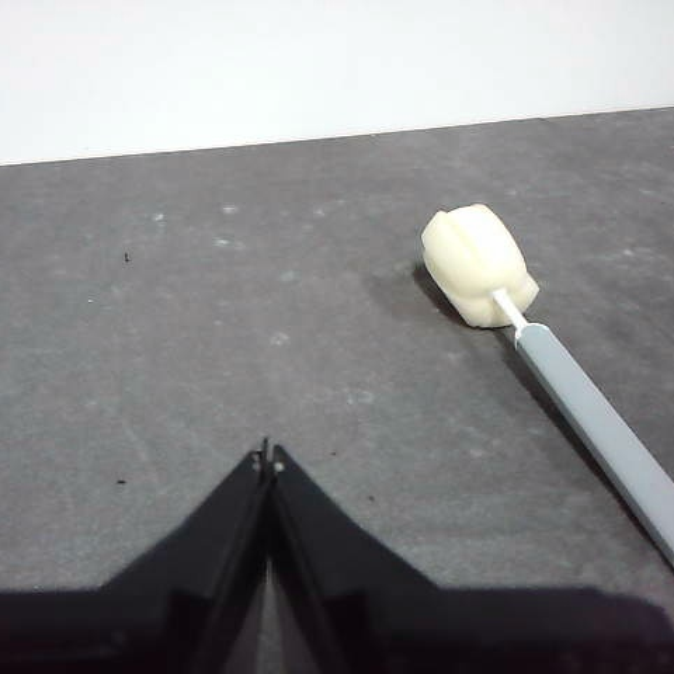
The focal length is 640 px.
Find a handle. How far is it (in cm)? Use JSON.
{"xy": [673, 523], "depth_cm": 24.7}
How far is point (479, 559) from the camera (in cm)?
25.0
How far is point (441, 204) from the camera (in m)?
0.565
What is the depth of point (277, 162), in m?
0.676
